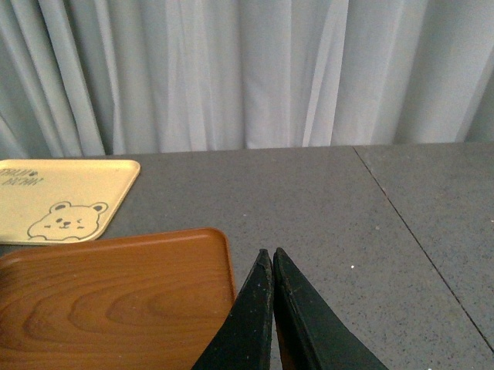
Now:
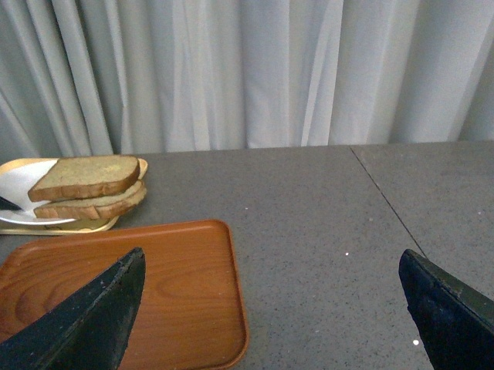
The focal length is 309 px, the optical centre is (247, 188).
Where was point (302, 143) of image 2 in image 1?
[304, 143]
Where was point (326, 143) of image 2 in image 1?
[328, 143]
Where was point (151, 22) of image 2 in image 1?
[143, 15]
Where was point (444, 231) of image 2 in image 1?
[455, 241]
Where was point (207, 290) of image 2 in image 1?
[201, 309]
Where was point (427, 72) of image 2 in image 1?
[436, 69]
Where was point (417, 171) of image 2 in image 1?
[424, 174]
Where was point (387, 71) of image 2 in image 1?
[394, 68]
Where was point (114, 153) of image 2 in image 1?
[106, 152]
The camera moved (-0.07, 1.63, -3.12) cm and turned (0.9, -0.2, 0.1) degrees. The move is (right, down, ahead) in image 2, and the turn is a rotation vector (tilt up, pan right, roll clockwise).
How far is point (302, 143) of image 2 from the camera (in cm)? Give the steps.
Match in image 1: (304, 143)
Lens distortion: small
With the camera's turn undone = (304, 143) rotated by (-0.9, 0.2, -0.1) degrees = (305, 148)
Disparity in y = 148 - 143 = 5 px, too small to triangulate
Depth: about 69.1 cm
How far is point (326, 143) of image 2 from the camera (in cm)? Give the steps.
Match in image 1: (328, 143)
Lens distortion: small
With the camera's turn undone = (328, 143) rotated by (-0.9, 0.2, -0.1) degrees = (329, 148)
Disparity in y = 148 - 143 = 5 px, too small to triangulate
Depth: about 69.1 cm
